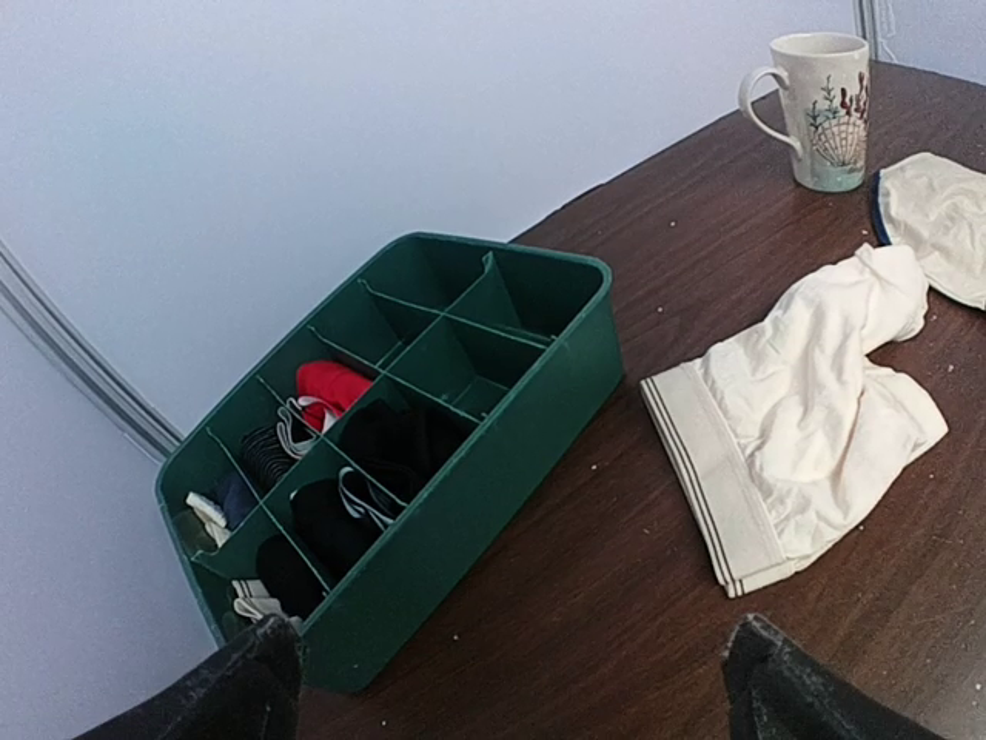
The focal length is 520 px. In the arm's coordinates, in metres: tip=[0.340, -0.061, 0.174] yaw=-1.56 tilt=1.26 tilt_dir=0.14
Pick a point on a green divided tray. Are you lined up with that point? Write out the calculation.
Green divided tray: at (487, 332)
Spot straight below the gripper: (640, 738)
Offset right in the picture ≈ -0.054 m
Offset up in the picture ≈ 0.236 m
Picture right, in the arm's axes = (cos(yaw), sin(yaw)) = (cos(-1.56), sin(-1.56)) = (0.011, -1.000)
Picture up, in the arm's axes = (-sin(yaw), cos(yaw)) = (1.000, 0.011)
Move = offset right · picture right + offset up · picture up = -0.054 · (0.011, -1.000) + 0.236 · (1.000, 0.011) = (0.235, 0.057) m
Goal = tip + move = (0.340, -0.061) + (0.235, 0.057) = (0.575, -0.004) m
Length of the move = √(0.235² + 0.057²) = 0.242 m
Lined up (within 0.02 m)? 0.242 ≥ 0.02, so no
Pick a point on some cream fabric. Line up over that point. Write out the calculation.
Cream fabric: at (786, 432)
Spot straight below the gripper: (640, 738)
Offset right in the picture ≈ 0.103 m
Offset up in the picture ≈ 0.136 m
Picture right, in the arm's axes = (cos(yaw), sin(yaw)) = (cos(-1.56), sin(-1.56)) = (0.011, -1.000)
Picture up, in the arm's axes = (-sin(yaw), cos(yaw)) = (1.000, 0.011)
Move = offset right · picture right + offset up · picture up = 0.103 · (0.011, -1.000) + 0.136 · (1.000, 0.011) = (0.137, -0.102) m
Goal = tip + move = (0.340, -0.061) + (0.137, -0.102) = (0.477, -0.163) m
Length of the move = √(0.137² + (-0.102)²) = 0.171 m
Lined up to begin with (within 0.02 m)? 0.171 ≥ 0.02, so no
